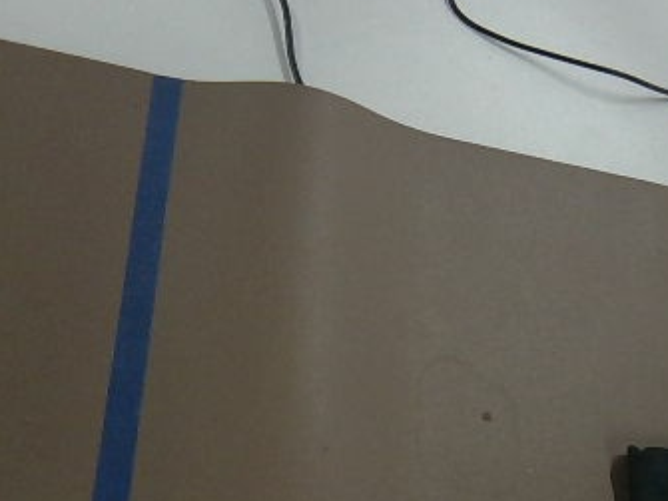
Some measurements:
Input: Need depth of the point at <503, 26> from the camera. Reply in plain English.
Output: Roughly 22 inches from the viewpoint.
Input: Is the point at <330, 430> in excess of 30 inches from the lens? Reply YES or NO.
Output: NO
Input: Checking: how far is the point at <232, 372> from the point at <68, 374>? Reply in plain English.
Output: Estimated: 2 inches.
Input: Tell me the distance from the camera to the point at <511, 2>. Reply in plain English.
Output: Depth: 23 inches.
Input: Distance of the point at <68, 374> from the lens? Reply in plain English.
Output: Somewhere near 11 inches.
